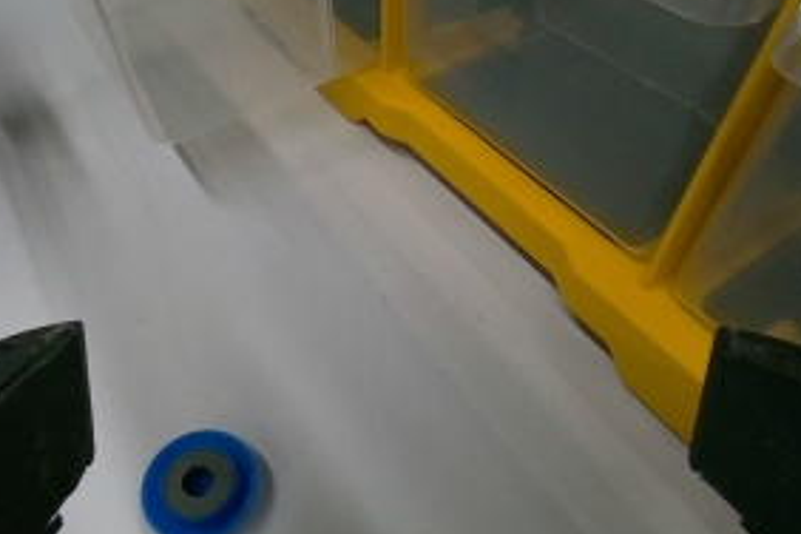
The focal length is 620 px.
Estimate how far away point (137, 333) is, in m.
0.194
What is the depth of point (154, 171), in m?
0.243
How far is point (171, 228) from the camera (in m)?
0.221
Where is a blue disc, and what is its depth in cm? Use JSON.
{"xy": [203, 472], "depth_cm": 15.8}
